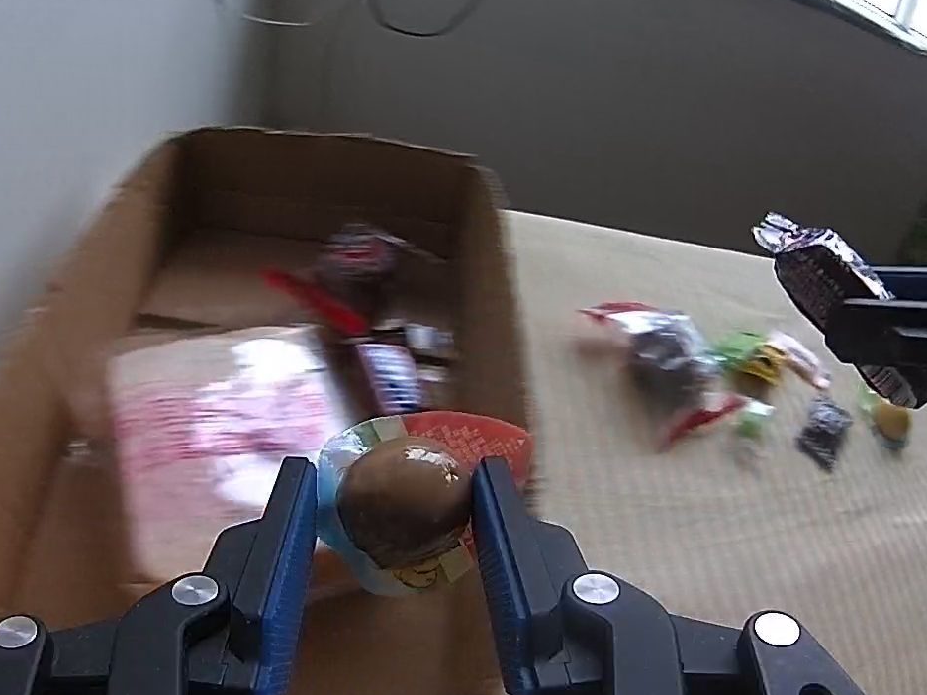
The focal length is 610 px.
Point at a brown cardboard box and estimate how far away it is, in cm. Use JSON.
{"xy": [24, 529], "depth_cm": 17.7}
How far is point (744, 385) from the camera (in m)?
0.296
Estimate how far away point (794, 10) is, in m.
0.589
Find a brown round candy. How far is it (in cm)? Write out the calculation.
Position in the image: (404, 507)
Edge pixels: (358, 549), (452, 455)
Size in pixels = sqrt((452 - 358)^2 + (549 - 455)^2) = 133 px
Real size: about 2.6 cm
Distance = focal length * real size / size in pixels = 610 * 2.6 / 133 = 11.9 cm
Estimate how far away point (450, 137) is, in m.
0.751
